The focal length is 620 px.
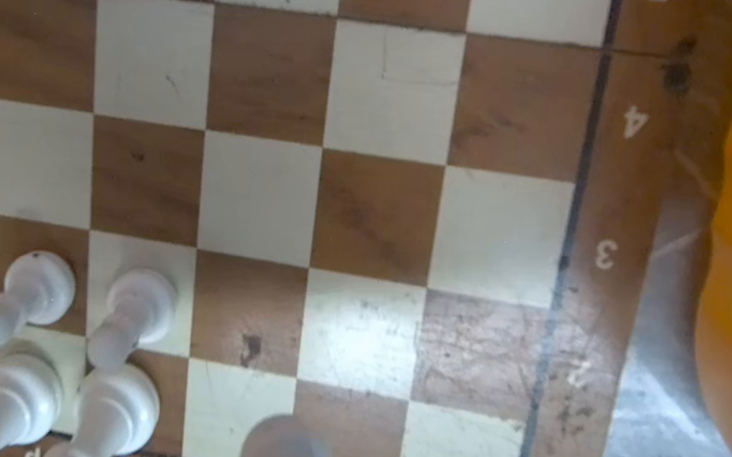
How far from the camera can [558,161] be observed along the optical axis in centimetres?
12.9

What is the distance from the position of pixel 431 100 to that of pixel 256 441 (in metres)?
0.068

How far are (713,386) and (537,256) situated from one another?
42 millimetres

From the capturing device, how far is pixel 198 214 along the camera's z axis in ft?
0.443

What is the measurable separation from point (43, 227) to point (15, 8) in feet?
0.152

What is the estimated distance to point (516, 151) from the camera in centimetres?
12.9

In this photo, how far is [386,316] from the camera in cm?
14.1

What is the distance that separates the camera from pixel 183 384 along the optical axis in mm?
148

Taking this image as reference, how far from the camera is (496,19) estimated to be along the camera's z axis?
0.121 meters

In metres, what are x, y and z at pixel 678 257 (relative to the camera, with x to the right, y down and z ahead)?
(0.069, 0.005, 0.151)

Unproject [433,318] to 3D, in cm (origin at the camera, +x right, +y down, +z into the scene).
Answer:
(1.4, 1.7, 14.0)

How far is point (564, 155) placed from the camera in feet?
0.423

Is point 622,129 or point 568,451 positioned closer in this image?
point 622,129

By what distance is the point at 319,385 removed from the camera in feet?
0.480

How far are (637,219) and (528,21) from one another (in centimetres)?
4.3

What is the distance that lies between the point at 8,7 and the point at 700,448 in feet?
0.607

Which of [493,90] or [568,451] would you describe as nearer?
[493,90]

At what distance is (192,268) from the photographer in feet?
0.455

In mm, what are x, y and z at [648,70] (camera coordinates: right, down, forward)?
(53, -29, 123)

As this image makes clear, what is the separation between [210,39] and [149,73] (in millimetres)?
15

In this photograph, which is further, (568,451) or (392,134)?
(568,451)
